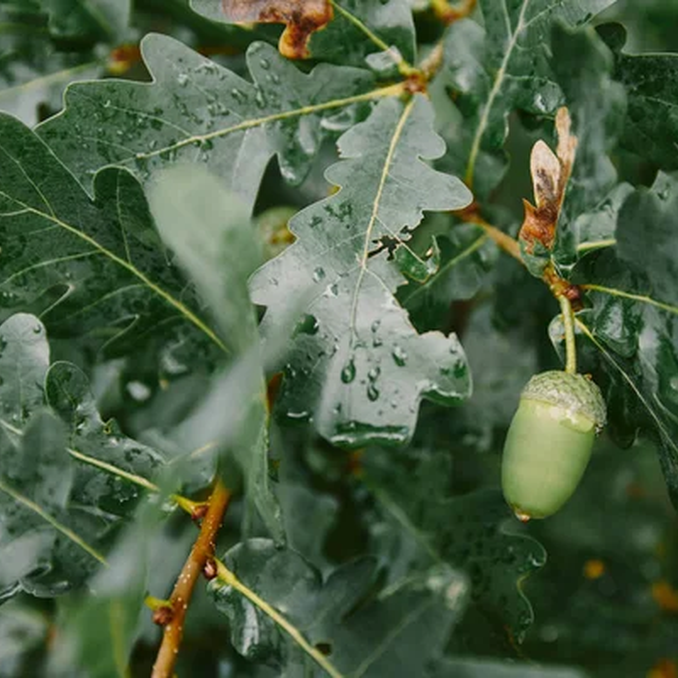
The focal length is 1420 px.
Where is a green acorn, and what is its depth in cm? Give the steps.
Pixel: (550, 443)
Edge pixels: (522, 521), (575, 375)
Apparent size = √((575 - 522)² + (521 - 375)²) = 155 px
Actual size ≈ 2.8 cm
Distance = focal length × actual size / apparent size = 1420 × 2.8 / 155 = 25.7 cm
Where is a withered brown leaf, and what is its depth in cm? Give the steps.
Pixel: (548, 185)
Edge pixels: (533, 250), (566, 109)
Apparent size = √((566 - 533)² + (250 - 109)²) = 145 px
Actual size ≈ 2.7 cm
Distance = focal length × actual size / apparent size = 1420 × 2.7 / 145 = 26.4 cm
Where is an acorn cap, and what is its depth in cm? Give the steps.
Pixel: (570, 399)
Edge pixels: (531, 378), (605, 417)
Apparent size = √((605 - 531)² + (417 - 378)²) = 84 px
Actual size ≈ 1.5 cm
Distance = focal length × actual size / apparent size = 1420 × 1.5 / 84 = 25.4 cm
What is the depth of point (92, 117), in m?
0.274
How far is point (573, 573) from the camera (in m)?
0.385
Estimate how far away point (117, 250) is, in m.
0.281
